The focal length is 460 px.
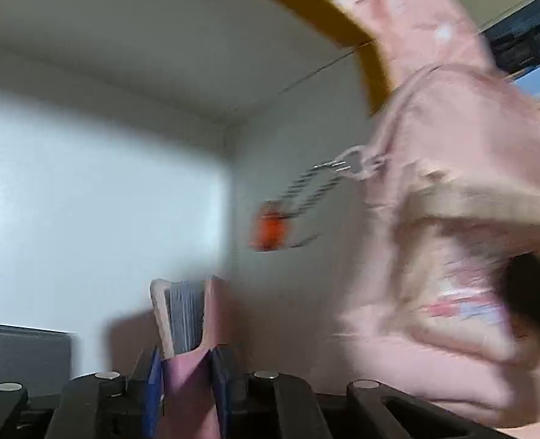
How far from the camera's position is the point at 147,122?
21.3 cm

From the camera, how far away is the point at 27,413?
79 millimetres

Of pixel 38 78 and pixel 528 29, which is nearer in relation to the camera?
pixel 38 78

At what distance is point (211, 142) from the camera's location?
239 millimetres

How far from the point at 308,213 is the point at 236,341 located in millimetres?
70

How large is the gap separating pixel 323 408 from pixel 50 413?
60 mm

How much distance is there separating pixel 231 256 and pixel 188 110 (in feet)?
0.263

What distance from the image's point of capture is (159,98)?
223 millimetres

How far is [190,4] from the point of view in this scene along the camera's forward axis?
0.172 meters

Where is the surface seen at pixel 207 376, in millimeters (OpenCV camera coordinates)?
(-18, 47, 130)

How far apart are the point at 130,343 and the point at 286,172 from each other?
0.338 feet

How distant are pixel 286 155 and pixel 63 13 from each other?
11.9 cm

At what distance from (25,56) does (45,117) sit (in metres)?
0.033

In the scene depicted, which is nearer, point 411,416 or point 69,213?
point 411,416

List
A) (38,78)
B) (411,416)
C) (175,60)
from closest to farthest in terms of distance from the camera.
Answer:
(411,416)
(38,78)
(175,60)

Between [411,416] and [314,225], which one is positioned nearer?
[411,416]

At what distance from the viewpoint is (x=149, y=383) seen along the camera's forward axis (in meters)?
0.109

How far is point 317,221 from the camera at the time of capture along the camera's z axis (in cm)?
19.1

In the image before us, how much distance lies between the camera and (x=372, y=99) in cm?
18.3

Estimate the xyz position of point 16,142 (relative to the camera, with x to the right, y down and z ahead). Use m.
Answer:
(-0.101, -0.033, 0.163)

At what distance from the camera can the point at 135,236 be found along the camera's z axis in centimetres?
19.1

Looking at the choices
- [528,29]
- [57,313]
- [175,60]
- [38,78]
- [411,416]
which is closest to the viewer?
[411,416]

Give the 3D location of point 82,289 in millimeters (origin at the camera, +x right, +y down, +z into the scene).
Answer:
(-73, 27, 167)
